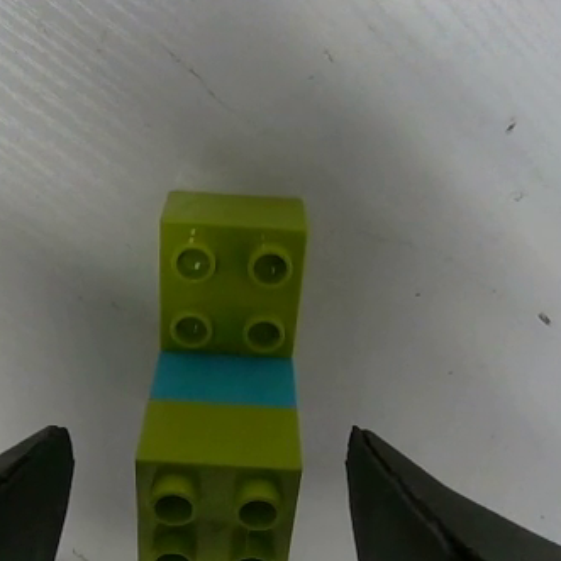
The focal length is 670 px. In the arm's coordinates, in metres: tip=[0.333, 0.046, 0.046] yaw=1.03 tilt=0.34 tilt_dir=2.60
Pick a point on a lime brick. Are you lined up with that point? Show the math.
Lime brick: pixel (229, 248)
Spot straight below the gripper: (208, 441)
Error right in the image ≈ 0.004 m
Error up in the image ≈ 0.041 m
Image right, in the arm's axes = (cos(yaw), sin(yaw)) = (cos(1.03), sin(1.03)) = (0.515, 0.857)
Image up, in the arm's axes = (-sin(yaw), cos(yaw)) = (-0.857, 0.515)
Move = error right × image right + error up × image up = 0.004 × (0.515, 0.857) + 0.041 × (-0.857, 0.515) = (-0.033, 0.025) m
New position = tip + move = (0.333, 0.046) + (-0.033, 0.025) = (0.300, 0.071) m
Distance to move = √((-0.033)² + 0.025²) = 0.041 m
Lined up (within 0.02 m)? 0.041 ≥ 0.02, so no
